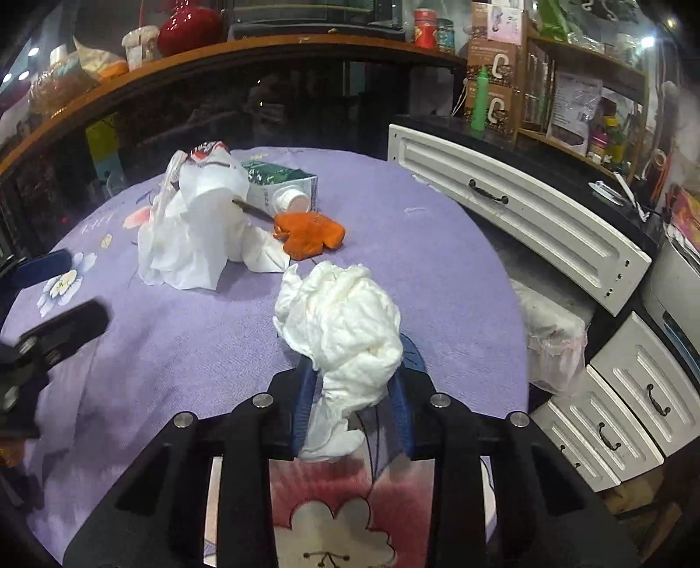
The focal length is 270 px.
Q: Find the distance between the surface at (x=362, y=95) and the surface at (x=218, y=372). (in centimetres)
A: 152.6 cm
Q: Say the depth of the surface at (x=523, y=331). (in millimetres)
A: 170 mm
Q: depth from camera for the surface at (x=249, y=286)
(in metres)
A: 0.208 m
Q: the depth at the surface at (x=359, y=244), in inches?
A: 9.7 in
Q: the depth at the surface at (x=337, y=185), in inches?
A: 13.6 in
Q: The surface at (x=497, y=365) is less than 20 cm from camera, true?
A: yes
